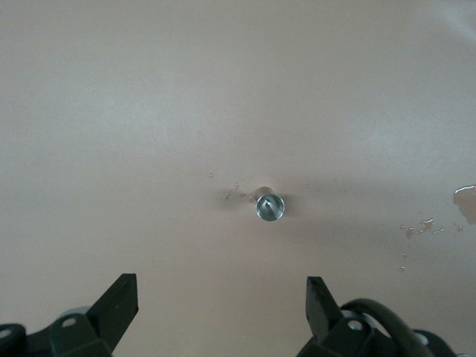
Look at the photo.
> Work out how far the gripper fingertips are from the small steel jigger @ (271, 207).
33.6 centimetres
